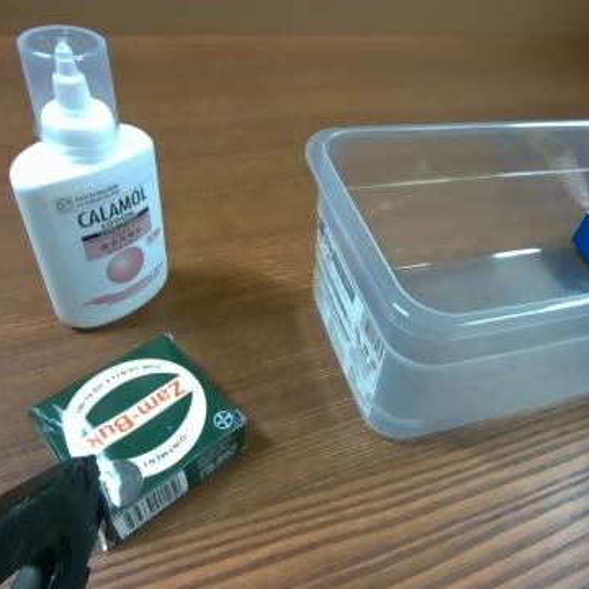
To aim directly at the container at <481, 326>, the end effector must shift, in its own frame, down.
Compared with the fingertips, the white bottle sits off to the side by 0.11 m to the left.
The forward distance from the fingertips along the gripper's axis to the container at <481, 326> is 0.09 m.
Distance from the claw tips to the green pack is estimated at 0.15 m.
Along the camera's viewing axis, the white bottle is 0.22 m out.
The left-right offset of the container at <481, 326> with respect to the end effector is 0.04 m to the right.
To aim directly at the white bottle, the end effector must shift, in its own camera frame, up.
